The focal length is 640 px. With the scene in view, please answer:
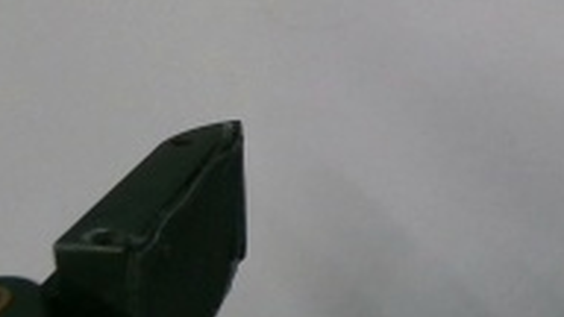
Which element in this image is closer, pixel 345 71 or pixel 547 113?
pixel 547 113

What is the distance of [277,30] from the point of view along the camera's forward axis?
0.623 ft

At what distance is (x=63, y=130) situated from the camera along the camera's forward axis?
189 mm

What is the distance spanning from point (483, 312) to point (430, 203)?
2.8 centimetres

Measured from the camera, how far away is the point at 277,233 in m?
0.150

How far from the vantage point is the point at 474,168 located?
0.472 feet

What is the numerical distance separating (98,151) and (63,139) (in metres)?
0.013

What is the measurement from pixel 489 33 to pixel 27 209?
127mm

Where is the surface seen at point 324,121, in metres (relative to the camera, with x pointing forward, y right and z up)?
(0.165, 0.011, 0.009)

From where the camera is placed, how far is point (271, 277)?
0.144 metres

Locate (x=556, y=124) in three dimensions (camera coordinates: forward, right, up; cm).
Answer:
(14.4, 6.5, 0.8)

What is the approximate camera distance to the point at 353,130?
0.160 meters

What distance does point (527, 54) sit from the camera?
0.158m

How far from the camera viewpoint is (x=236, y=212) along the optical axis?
0.092 meters

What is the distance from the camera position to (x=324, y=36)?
0.183 meters

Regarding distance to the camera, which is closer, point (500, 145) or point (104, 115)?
point (500, 145)

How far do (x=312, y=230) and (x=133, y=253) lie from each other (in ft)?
0.276

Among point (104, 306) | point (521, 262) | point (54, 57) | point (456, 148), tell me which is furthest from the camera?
point (54, 57)

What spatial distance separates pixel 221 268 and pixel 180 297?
12mm

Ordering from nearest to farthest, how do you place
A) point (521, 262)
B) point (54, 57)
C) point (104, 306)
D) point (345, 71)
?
point (104, 306) → point (521, 262) → point (345, 71) → point (54, 57)

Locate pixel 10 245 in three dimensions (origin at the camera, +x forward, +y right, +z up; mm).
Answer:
(170, -64, -20)

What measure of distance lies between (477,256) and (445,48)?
62mm

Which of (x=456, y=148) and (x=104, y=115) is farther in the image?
(x=104, y=115)
